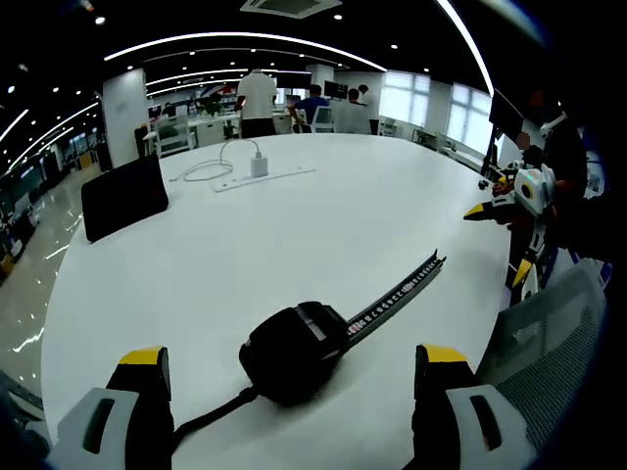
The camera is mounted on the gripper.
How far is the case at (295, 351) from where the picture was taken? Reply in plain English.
The camera is separated from the case at (295, 351) by 117 millimetres.

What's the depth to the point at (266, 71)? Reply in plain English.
The camera is separated from the point at (266, 71) by 4336 millimetres.

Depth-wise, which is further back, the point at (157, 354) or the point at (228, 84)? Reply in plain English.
As for the point at (157, 354) and the point at (228, 84), the farther away is the point at (228, 84).

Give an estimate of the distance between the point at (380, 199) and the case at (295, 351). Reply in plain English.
As the crow flies, the point at (380, 199) to the case at (295, 351) is 435 millimetres.

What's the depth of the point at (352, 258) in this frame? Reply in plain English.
The distance from the camera to the point at (352, 258) is 302 millimetres.

